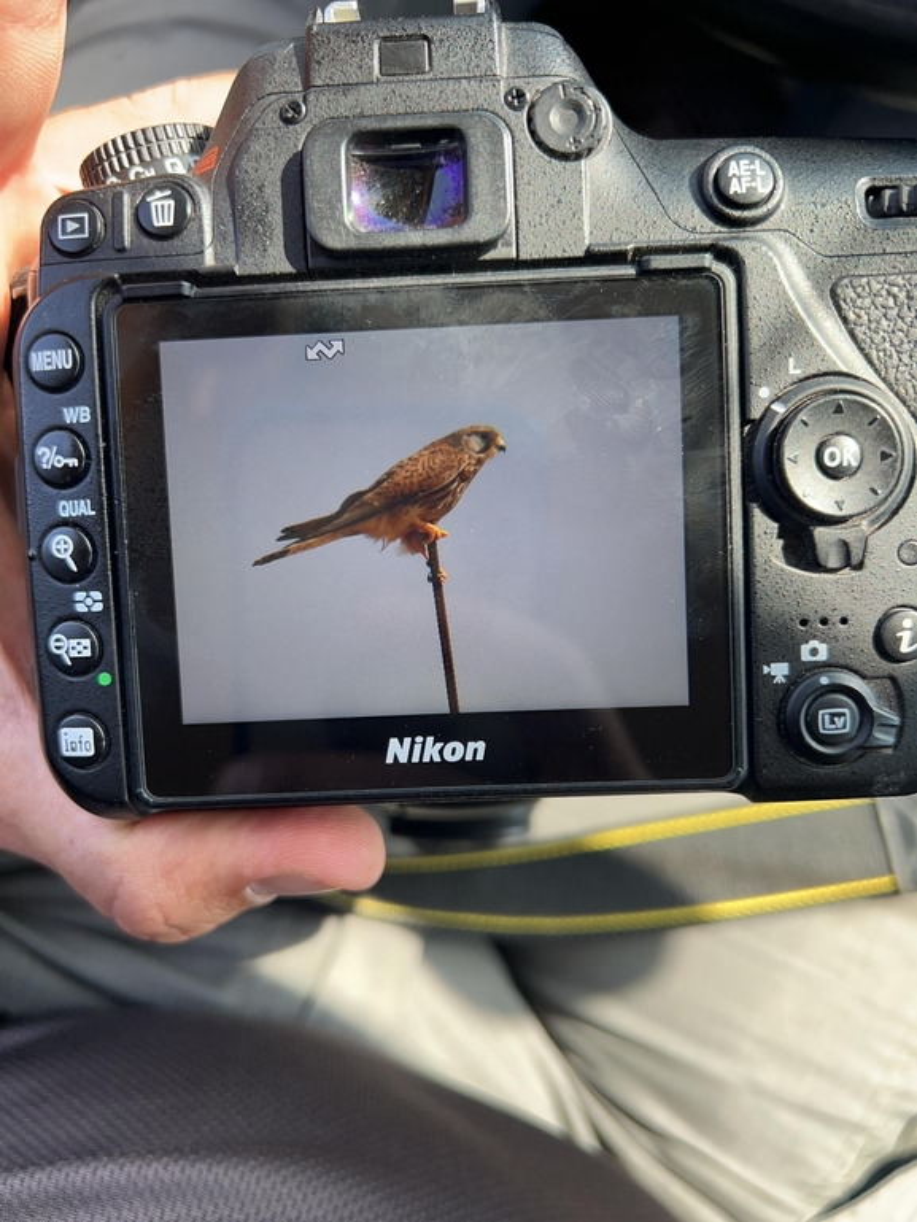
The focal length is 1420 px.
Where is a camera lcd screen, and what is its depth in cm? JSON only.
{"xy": [407, 469], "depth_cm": 17.8}
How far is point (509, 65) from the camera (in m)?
0.17
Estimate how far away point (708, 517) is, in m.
0.18
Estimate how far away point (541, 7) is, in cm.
26.2
